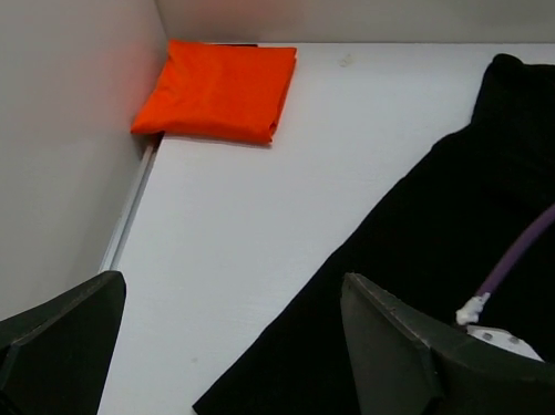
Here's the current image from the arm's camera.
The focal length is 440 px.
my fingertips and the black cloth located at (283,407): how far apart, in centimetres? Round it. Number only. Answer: 32
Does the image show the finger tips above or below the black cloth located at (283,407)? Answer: above
